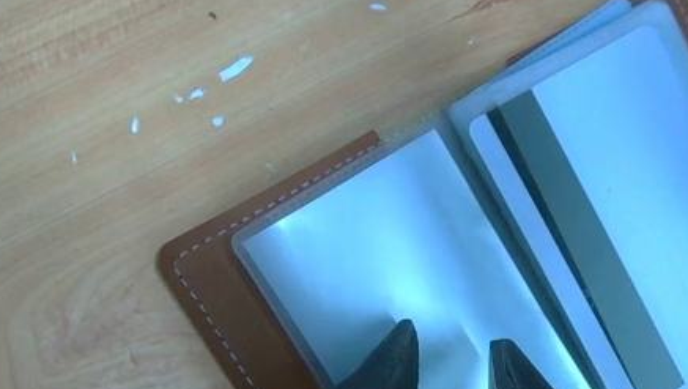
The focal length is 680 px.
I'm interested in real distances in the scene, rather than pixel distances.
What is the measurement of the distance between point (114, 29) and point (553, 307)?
12.2 centimetres

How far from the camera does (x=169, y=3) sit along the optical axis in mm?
170

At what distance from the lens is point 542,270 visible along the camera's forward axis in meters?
0.159

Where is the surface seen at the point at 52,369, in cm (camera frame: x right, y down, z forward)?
(-6.4, 4.0, 16.1)

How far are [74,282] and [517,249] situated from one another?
102 mm

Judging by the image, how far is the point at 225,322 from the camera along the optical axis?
0.163 m

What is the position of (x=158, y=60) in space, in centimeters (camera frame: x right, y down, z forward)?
(-4.1, -3.0, 16.9)

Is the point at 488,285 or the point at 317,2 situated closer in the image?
the point at 488,285

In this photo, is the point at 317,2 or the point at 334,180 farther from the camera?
the point at 317,2

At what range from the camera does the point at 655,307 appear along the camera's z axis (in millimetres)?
161

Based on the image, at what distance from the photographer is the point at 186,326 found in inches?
6.49

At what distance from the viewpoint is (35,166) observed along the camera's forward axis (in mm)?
164

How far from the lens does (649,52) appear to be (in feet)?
0.547

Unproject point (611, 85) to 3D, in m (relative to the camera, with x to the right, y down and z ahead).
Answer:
(0.067, -0.027, 0.165)

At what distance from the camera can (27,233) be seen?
0.162m

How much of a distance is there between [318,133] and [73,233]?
0.060 meters

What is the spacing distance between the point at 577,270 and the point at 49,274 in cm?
12.2

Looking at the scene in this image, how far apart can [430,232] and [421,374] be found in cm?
3.2

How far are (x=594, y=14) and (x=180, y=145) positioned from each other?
11.1 centimetres

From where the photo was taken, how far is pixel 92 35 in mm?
167
